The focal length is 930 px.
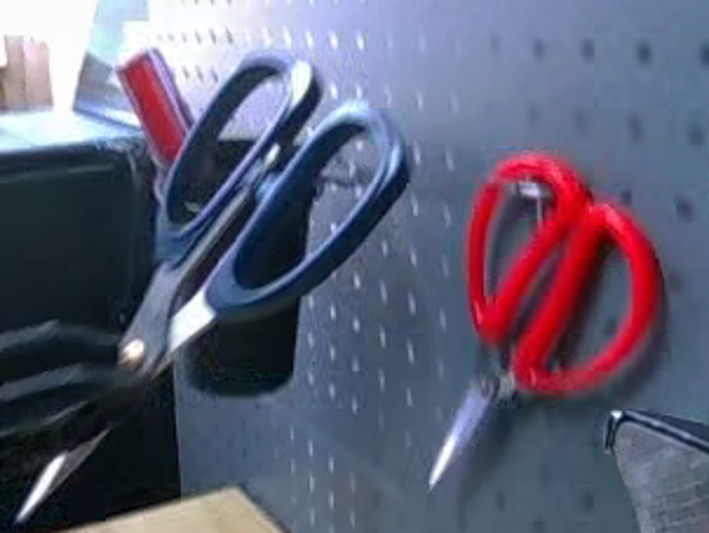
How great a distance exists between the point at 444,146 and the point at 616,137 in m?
0.09

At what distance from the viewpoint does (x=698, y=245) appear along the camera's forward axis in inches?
13.02

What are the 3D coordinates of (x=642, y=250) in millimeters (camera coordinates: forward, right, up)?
(344, 99, 5)

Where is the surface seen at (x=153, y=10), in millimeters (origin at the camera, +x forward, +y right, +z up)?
(694, -150, 190)

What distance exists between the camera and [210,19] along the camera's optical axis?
621mm

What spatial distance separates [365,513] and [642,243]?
293 mm

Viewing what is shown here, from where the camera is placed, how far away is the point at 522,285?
39.0cm

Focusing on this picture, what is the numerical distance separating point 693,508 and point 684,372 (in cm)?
26.2

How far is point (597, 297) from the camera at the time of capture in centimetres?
36.8

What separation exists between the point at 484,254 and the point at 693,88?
0.385ft

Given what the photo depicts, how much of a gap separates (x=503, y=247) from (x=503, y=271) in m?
0.01

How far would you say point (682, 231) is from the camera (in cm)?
33.5

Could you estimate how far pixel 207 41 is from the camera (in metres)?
0.63

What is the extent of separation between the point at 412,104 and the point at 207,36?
0.24 meters

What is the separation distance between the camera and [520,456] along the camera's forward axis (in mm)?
426

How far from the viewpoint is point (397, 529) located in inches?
21.31

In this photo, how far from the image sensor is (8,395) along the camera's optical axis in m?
0.27

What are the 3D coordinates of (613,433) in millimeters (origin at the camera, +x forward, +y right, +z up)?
(112, 30, -20)
